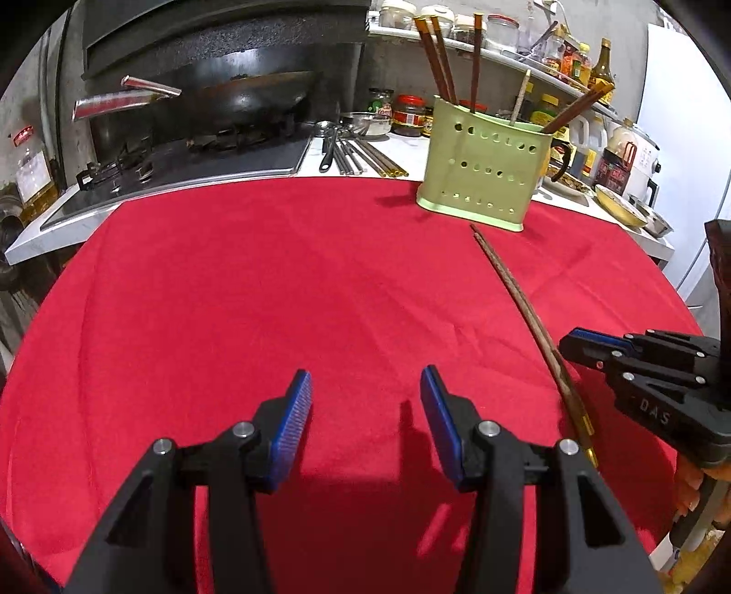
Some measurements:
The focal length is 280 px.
The spot at pixel [459, 211] sits 30.8 centimetres from the camera.
From where the picture was taken, the spot at pixel [361, 171] is about 39.2 centimetres away.
The range from the camera to the spot at pixel [235, 433] is 7.2 centimetres.
Of the spot at pixel [352, 544] and the spot at pixel [351, 396], nearest the camera position is the spot at pixel [352, 544].
From the lens, the spot at pixel [247, 257] is about 23.0 centimetres away.
